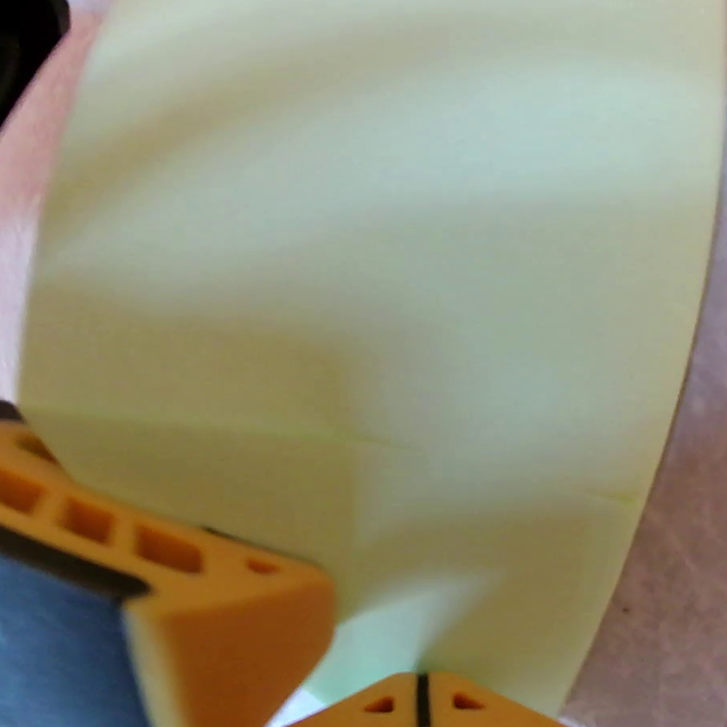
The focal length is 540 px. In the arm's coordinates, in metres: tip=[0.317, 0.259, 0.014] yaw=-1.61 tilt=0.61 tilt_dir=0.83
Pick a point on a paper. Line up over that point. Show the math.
Paper: at (389, 249)
Spot straight below the gripper: (450, 650)
Offset right in the picture ~ -0.005 m
Offset up in the picture ~ 0.075 m
Picture right, in the arm's axes = (cos(yaw), sin(yaw)) = (cos(-1.61), sin(-1.61)) = (-0.039, -0.999)
Picture up, in the arm's axes = (-sin(yaw), cos(yaw)) = (0.999, -0.039)
Move = offset right * picture right + offset up * picture up = -0.005 * (-0.039, -0.999) + 0.075 * (0.999, -0.039) = (0.075, 0.002) m
Goal = tip + move = (0.317, 0.259) + (0.075, 0.002) = (0.392, 0.261) m
Length of the move = sqrt(0.075**2 + 0.002**2) = 0.075 m
Lined up before moving (within 0.02 m)? 0.075 >= 0.02, so no
